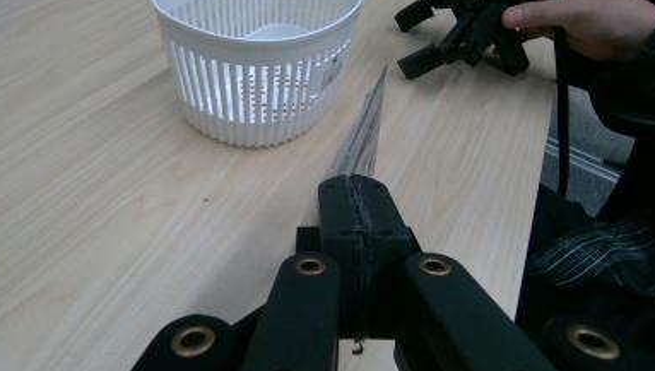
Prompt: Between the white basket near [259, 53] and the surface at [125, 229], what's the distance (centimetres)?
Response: ~14.3 centimetres

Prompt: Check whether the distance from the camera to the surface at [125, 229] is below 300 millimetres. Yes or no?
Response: yes

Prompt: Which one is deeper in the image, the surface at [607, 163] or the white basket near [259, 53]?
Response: the surface at [607, 163]

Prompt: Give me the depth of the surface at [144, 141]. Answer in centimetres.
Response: ~28.6 centimetres

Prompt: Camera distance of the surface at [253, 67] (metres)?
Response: ~0.231 metres

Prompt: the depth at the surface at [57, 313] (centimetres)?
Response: ~20.2 centimetres

